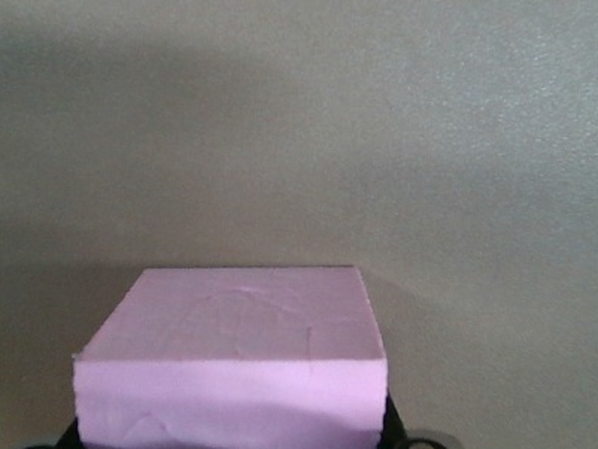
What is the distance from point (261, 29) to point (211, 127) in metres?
0.031

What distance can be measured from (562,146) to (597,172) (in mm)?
13

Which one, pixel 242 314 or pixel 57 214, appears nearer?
pixel 242 314

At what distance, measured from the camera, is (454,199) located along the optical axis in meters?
0.170

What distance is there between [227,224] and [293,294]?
0.112 feet

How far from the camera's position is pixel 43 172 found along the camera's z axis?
16.5cm

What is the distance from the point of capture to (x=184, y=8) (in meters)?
0.155

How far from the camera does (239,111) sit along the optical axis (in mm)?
162

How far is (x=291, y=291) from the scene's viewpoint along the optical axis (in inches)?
5.94

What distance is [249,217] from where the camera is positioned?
0.170 metres

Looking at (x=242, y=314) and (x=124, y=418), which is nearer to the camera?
(x=124, y=418)

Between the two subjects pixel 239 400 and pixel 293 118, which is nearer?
pixel 239 400

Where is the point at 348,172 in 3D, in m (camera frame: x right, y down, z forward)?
(0.014, -0.015, 0.167)

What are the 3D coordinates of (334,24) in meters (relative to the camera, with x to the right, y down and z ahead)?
(0.010, -0.056, 0.157)

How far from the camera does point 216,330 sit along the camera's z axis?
126 mm

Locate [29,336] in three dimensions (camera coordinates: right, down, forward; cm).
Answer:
(-8.3, 3.4, 17.8)

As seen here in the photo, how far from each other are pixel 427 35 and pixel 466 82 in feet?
0.057

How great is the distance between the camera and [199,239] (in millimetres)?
171

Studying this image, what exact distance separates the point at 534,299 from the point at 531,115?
5.5 centimetres

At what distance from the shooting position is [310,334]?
0.126m

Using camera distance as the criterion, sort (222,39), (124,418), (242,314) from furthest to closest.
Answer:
(222,39), (242,314), (124,418)

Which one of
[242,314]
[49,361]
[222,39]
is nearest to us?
[242,314]

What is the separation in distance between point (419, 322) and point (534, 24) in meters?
0.092
